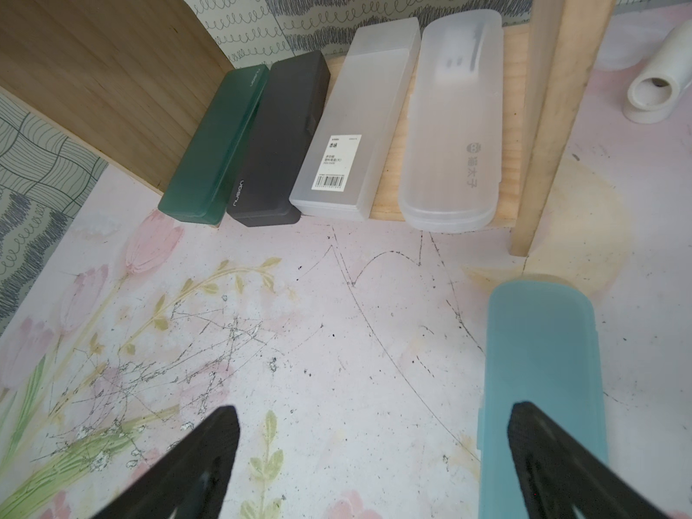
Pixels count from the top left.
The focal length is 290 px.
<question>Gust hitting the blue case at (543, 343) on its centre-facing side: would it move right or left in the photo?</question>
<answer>right</answer>
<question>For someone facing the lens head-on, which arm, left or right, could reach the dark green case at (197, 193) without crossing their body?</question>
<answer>right</answer>
